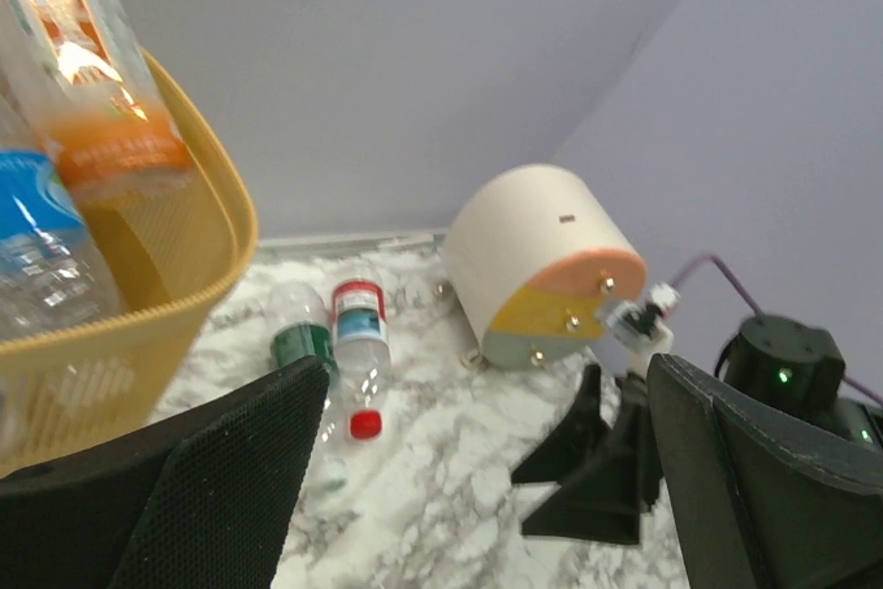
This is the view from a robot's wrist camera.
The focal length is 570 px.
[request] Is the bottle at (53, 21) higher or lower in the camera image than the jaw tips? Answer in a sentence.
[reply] The bottle at (53, 21) is higher in the camera image.
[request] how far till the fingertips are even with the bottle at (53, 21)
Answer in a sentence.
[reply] Along where the gripper points, the separation between its tips and the bottle at (53, 21) is 18.9 centimeters.
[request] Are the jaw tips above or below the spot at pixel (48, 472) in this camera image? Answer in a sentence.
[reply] The jaw tips appear above the spot at pixel (48, 472) in the camera image.
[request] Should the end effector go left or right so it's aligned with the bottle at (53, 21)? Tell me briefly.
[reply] The bottle at (53, 21) lies to the gripper's left.
